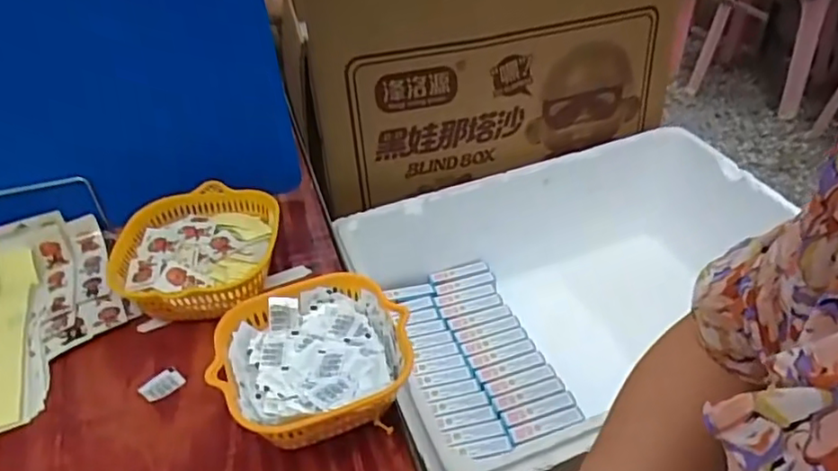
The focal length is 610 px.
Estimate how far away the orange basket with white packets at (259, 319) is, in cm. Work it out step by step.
Edges: (206, 368), (412, 368)
Actual size: about 16.3 cm
Size in the image = 412 - 206 = 206 px
Distance = focal length * actual size / size in the image = 610 * 16.3 / 206 = 48.3 cm
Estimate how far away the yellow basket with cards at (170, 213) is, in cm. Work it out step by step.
Edges: (110, 253), (273, 252)
Actual size: about 15.6 cm
Size in the image = sqrt((273 - 110)^2 + (253 - 252)^2) = 163 px
Distance = focal length * actual size / size in the image = 610 * 15.6 / 163 = 58.4 cm
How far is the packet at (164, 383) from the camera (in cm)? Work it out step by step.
Edges: (143, 398), (180, 373)
Actual size: about 3.7 cm
Size in the image = sqrt((180 - 143)^2 + (398 - 373)^2) = 45 px
Distance = focal length * actual size / size in the image = 610 * 3.7 / 45 = 50.2 cm
